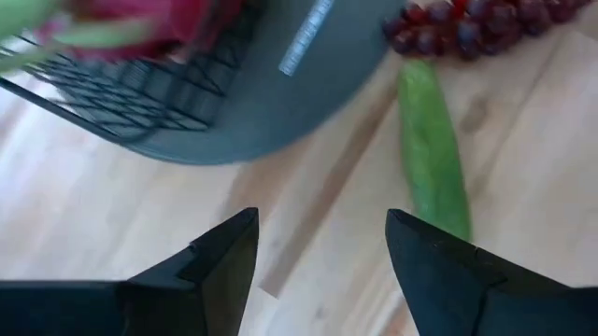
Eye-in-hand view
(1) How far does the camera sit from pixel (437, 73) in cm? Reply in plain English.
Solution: The camera is 25.4 centimetres from pixel (437, 73).
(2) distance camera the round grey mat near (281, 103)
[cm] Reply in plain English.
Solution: Approximately 26.7 centimetres.
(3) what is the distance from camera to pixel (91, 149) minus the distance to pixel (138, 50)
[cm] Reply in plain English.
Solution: By about 4.4 centimetres.
